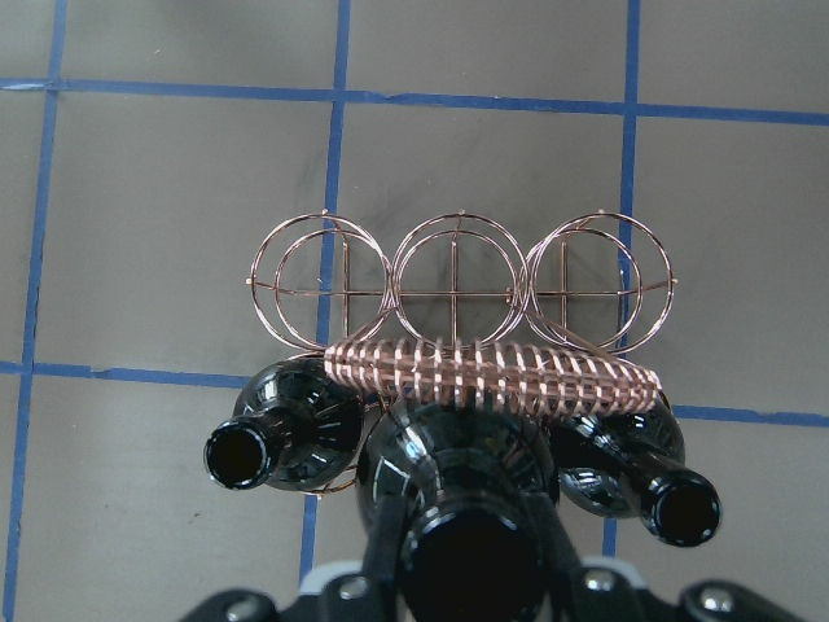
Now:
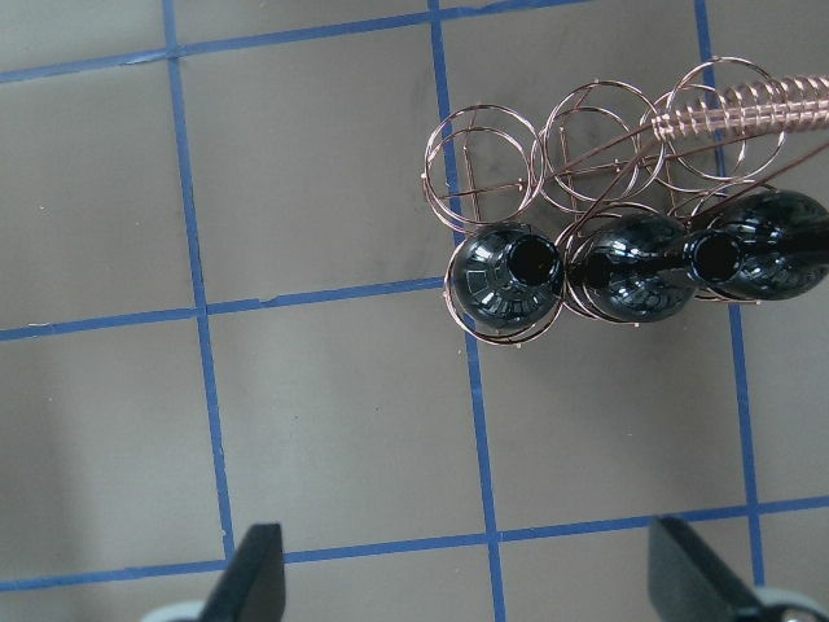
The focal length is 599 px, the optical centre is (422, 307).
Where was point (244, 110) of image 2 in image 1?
[116, 160]
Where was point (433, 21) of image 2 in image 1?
[336, 101]
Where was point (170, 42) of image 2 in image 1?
[53, 73]
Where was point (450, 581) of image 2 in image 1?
out of view
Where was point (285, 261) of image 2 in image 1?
[128, 331]
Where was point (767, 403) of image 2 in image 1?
hidden
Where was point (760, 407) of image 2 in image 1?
hidden
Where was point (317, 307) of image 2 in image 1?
[153, 389]
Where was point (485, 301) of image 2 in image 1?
hidden
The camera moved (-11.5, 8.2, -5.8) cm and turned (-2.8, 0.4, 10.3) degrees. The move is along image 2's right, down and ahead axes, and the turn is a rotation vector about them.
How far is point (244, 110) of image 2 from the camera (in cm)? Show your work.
Same point in image 1: (116, 160)
Lens distortion: small
Without the rotation = (116, 160) rotated by (2.8, -0.4, -10.3) degrees = (83, 187)
Disparity in x = 83 - 244 = -161 px
Pixels from centre = 83 - 422 = -339 px
Depth = (focal length * move right - pixels from centre * move ahead) / disparity = (599 * (-11.5) - (-339) * (-5.8)) / (-161) = (-6888.5 - 1966.2) / (-161) = -8854.7 / (-161) = 55.0 cm
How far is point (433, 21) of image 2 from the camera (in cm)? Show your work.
Same point in image 1: (336, 101)
Lens distortion: small
Without the rotation = (336, 101) rotated by (2.8, -0.4, -10.3) degrees = (291, 87)
Disparity in x = 291 - 433 = -142 px
Pixels from centre = 291 - 422 = -131 px
Depth = (focal length * move right - pixels from centre * move ahead) / disparity = (599 * (-11.5) - (-131) * (-5.8)) / (-142) = (-6888.5 - 759.8) / (-142) = -7648.3 / (-142) = 53.9 cm
